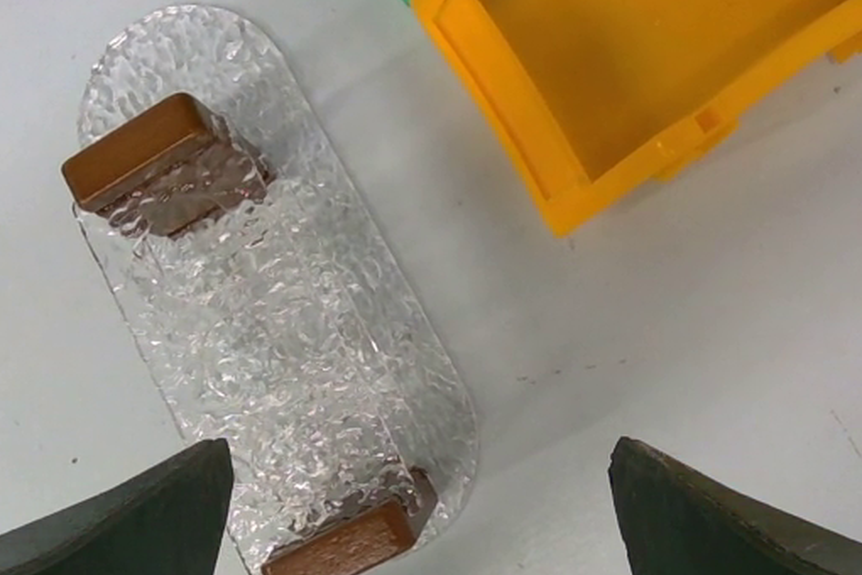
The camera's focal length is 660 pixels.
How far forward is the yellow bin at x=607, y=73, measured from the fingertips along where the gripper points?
216mm
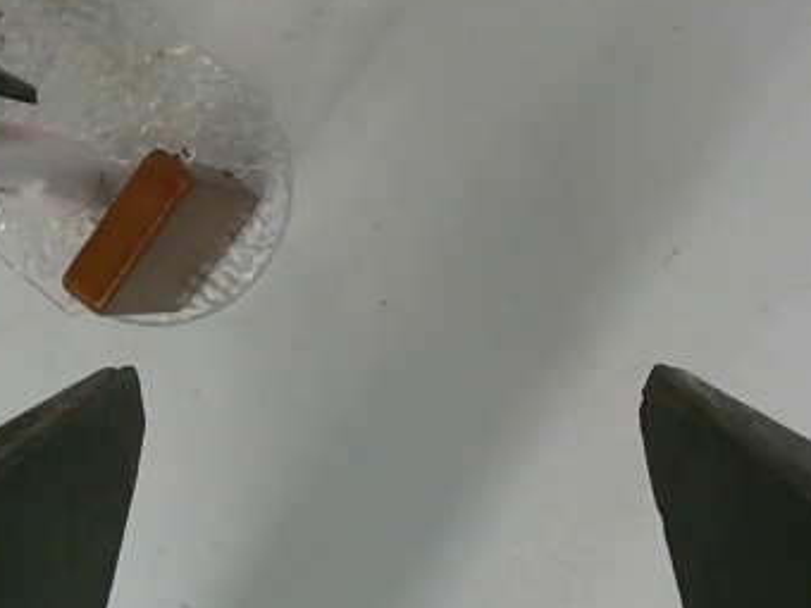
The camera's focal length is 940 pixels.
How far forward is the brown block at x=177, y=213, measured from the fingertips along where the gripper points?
136mm
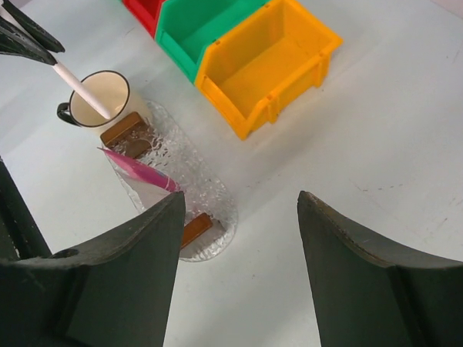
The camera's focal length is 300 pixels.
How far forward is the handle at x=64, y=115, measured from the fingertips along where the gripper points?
243mm
